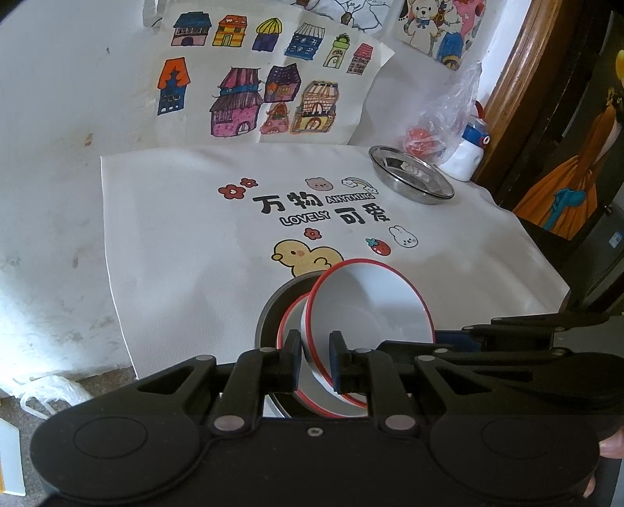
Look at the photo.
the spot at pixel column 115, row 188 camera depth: 0.271 m.
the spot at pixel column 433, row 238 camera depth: 0.388 m.
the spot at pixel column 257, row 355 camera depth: 0.100 m.
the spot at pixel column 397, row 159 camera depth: 0.510 m.
